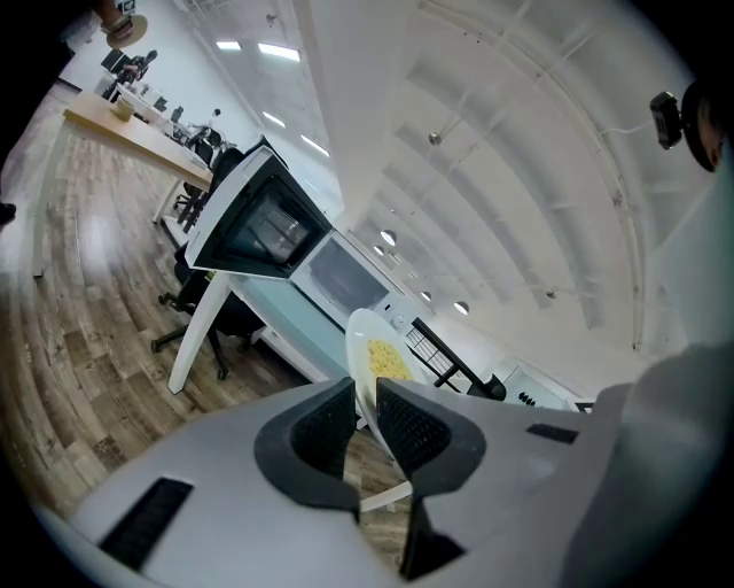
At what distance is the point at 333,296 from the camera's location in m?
0.626

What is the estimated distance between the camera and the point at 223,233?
0.807 feet

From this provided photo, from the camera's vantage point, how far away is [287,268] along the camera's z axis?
0.540 meters

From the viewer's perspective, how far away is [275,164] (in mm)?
224

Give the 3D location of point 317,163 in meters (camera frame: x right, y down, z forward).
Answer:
(-1.372, -3.631, 4.068)

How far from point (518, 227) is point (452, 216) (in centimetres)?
151.4

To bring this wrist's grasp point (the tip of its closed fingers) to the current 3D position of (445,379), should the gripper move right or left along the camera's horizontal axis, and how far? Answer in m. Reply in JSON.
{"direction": "right", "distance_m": 0.742}

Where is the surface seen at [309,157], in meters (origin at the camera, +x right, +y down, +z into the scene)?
(-1.602, -3.807, 3.987)

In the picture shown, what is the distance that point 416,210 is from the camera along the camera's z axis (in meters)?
4.291

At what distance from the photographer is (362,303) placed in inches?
24.65

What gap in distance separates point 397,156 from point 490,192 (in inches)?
83.87

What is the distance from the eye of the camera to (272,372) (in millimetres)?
1111

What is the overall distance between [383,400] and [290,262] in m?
0.537

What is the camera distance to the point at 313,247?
0.559 metres

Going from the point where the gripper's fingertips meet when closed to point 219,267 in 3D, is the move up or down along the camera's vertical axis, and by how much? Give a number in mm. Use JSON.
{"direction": "up", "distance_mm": 107}

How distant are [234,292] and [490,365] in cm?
660.2

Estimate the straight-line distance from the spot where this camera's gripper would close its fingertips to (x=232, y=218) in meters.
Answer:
0.328

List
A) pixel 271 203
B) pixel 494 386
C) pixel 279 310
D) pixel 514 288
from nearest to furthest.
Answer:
pixel 271 203 < pixel 279 310 < pixel 494 386 < pixel 514 288

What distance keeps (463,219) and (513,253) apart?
1328 millimetres

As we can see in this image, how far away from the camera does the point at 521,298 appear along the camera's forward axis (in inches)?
146.12

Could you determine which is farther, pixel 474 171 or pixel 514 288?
pixel 514 288

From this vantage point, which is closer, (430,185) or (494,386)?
(494,386)

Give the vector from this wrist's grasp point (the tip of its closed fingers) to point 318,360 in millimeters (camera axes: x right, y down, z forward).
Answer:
(-132, 118, 312)

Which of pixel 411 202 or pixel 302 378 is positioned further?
pixel 411 202

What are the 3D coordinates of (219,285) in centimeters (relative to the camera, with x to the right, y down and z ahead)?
(-43.9, -2.5, 42.8)

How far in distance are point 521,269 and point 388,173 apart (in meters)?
3.958

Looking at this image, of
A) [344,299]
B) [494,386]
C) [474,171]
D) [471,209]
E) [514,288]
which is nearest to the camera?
[344,299]
